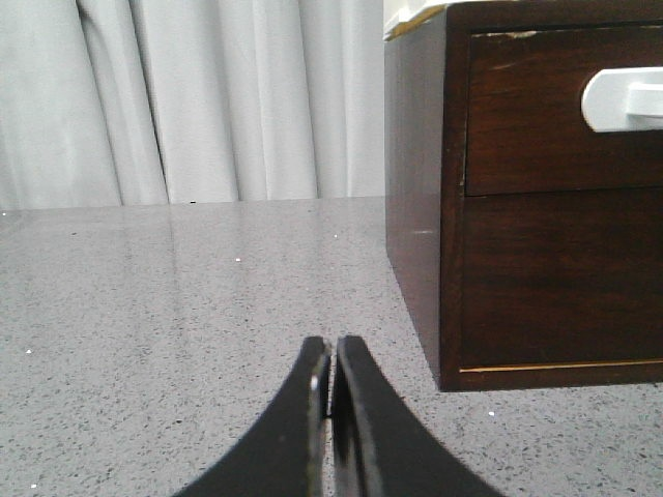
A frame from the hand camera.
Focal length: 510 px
quick check: the drawer at (x=530, y=140) left or right of the tool tip right
The drawer at (x=530, y=140): does the gripper go up or down in its camera picture to point straight at it? up
how far do I still have to push forward to be even with the drawer at (x=530, y=140)
In centimeters, please. Just the number. 16.1
